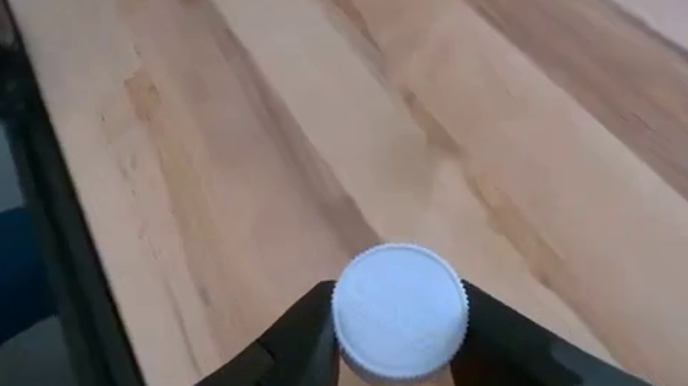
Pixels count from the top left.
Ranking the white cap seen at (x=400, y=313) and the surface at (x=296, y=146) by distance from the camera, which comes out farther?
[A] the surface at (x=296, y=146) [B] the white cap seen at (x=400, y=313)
[A]
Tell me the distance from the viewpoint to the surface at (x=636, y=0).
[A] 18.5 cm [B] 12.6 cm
[A]
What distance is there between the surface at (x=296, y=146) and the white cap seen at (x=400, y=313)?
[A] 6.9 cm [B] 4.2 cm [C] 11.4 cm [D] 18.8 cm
[C]
